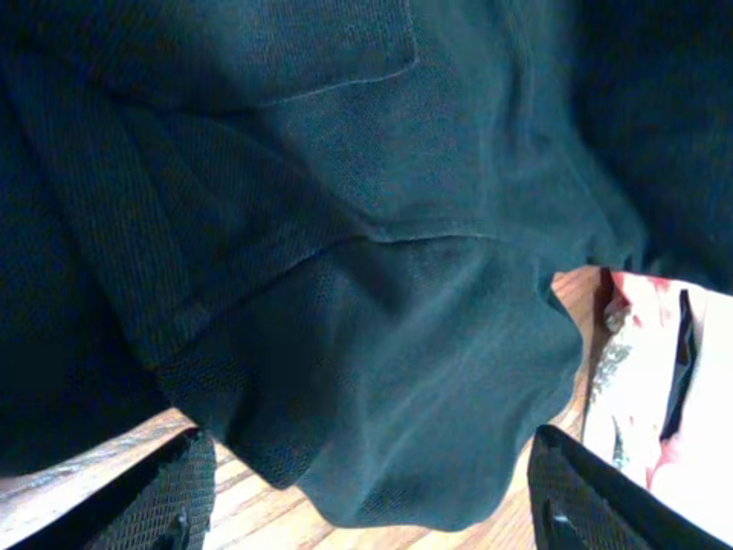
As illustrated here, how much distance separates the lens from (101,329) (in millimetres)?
94

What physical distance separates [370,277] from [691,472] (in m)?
0.326

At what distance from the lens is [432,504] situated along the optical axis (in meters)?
0.161

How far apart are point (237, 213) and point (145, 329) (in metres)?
0.030

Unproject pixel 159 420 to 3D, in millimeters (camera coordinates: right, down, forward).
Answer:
(-47, 33, 111)

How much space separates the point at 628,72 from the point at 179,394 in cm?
19.6

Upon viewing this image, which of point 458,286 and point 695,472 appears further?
point 695,472

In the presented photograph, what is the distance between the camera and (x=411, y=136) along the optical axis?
14.6 centimetres

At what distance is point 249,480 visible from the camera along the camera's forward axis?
0.426ft

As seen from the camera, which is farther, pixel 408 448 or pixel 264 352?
pixel 408 448

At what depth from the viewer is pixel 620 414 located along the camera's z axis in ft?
1.016

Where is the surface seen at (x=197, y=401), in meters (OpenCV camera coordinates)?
(-0.035, 0.026, 0.102)

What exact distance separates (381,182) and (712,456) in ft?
1.110

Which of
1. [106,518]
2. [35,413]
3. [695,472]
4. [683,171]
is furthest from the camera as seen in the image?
[695,472]

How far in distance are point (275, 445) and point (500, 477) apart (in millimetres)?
116

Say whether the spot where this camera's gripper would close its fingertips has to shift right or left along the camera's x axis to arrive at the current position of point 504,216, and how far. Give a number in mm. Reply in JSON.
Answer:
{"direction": "right", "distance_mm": 54}

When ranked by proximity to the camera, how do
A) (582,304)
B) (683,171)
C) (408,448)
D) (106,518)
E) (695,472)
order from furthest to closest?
(695,472) → (582,304) → (683,171) → (408,448) → (106,518)

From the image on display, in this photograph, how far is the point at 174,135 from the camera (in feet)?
0.330

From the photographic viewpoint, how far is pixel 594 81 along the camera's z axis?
0.200 metres

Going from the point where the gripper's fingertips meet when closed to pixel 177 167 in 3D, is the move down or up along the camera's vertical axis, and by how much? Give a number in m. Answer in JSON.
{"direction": "up", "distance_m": 0.056}

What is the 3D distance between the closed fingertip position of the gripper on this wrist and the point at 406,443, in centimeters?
6.6

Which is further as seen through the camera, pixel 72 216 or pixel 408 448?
pixel 408 448

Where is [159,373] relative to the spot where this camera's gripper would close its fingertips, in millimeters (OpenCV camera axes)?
(-40, -14, 4)

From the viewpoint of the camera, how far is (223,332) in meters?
0.104

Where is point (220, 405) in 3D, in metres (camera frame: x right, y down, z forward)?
(-0.031, 0.027, 0.103)

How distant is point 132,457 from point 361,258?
6.9cm

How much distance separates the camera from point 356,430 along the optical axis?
0.122m
